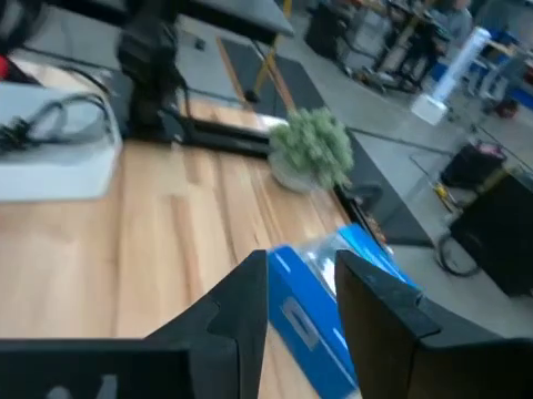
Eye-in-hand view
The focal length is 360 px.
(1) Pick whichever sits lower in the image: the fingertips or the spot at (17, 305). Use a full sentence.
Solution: The spot at (17, 305) is lower in the image.
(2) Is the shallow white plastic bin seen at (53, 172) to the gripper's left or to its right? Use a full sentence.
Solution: Compared with the jaws, the shallow white plastic bin seen at (53, 172) is off to the left.
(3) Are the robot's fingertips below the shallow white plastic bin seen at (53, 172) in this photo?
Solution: Yes.
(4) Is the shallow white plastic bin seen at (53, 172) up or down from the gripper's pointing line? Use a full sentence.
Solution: In the end effector's frame, pointing straight at the shallow white plastic bin seen at (53, 172) requires the gripper to move down.
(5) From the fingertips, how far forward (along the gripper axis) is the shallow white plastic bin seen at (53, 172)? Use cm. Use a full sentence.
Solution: The gripper's remaining advance to be level with the shallow white plastic bin seen at (53, 172) is 29.1 centimeters.
